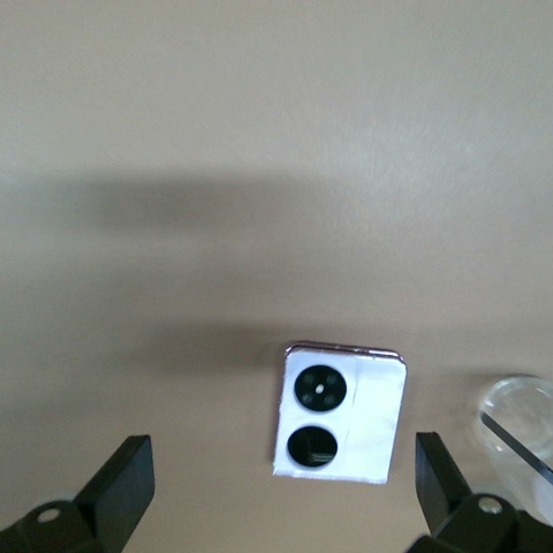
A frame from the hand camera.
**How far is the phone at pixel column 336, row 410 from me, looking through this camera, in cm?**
Around 27.4 centimeters

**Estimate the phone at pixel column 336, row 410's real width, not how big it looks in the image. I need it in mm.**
Around 74 millimeters

